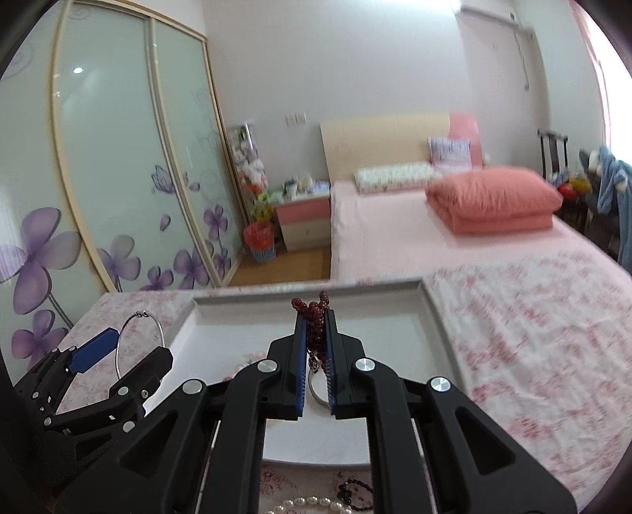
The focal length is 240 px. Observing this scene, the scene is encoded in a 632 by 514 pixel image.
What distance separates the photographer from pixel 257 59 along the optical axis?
5.364ft

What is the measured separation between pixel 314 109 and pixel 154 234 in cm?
163.6

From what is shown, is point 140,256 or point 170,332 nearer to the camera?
point 170,332

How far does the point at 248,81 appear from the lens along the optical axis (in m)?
1.750

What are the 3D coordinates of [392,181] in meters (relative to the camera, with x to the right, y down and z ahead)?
(0.549, -0.536, 1.627)

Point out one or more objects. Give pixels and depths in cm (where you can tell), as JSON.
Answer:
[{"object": "dark red bead string", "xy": [314, 308]}, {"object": "tray", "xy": [431, 312], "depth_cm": 24.5}, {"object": "bangle", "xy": [158, 330]}]

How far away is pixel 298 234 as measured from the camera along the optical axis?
2.056 metres

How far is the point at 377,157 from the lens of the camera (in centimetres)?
195.4

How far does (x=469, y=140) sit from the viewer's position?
5.682ft

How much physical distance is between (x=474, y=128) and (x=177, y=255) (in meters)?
2.656

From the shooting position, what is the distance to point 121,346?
0.300 metres

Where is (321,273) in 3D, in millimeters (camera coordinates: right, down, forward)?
(45, 123, 1765)

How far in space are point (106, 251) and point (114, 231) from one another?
11.5 cm

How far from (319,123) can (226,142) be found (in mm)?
870

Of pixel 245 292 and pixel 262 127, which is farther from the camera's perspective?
pixel 262 127

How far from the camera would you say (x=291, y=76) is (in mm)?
1723

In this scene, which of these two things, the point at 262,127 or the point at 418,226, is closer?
the point at 418,226

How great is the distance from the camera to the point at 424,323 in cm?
25.5
